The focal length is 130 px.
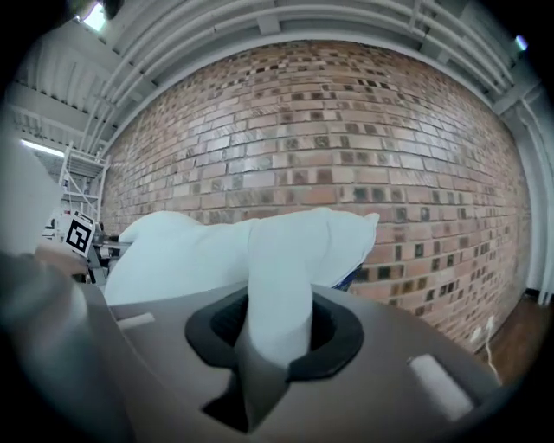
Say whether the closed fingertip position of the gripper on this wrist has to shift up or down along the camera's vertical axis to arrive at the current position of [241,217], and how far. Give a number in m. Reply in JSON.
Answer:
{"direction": "up", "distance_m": 0.053}

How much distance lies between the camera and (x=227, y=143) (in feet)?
1.489

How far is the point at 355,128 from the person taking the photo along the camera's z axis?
363mm

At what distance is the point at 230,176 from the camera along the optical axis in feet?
1.443

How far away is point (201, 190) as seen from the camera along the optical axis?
1.517 ft

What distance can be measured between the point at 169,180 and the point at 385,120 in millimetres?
965

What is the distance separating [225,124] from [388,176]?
0.650 metres

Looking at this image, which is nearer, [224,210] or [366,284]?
[366,284]

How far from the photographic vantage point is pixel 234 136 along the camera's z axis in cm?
45.0

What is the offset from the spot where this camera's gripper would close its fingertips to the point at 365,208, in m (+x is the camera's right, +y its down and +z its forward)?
(0.267, -0.081, 0.240)

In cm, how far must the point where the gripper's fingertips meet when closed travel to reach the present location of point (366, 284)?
38.3

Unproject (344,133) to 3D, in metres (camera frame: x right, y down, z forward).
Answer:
(0.222, -0.285, 0.371)

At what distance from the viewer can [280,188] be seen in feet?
1.318

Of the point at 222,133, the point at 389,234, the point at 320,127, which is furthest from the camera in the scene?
the point at 222,133

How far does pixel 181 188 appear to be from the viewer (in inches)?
19.19

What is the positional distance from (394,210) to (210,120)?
32.08 inches

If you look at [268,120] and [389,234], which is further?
[268,120]

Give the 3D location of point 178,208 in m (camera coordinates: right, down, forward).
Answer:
(-0.431, -0.037, 0.484)

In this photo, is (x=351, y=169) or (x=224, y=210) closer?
(x=351, y=169)

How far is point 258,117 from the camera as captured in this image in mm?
436

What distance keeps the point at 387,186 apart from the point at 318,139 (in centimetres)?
27.0

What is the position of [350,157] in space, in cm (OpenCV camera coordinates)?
(22.7, -19.0, 36.4)

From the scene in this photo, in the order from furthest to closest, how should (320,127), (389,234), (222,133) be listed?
(222,133) > (320,127) > (389,234)

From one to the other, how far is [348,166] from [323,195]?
0.125m

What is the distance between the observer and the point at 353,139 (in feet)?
1.192

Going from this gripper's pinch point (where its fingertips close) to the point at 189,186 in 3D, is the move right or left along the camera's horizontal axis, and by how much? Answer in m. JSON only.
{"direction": "left", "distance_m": 0.368}

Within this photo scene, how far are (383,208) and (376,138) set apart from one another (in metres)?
0.244
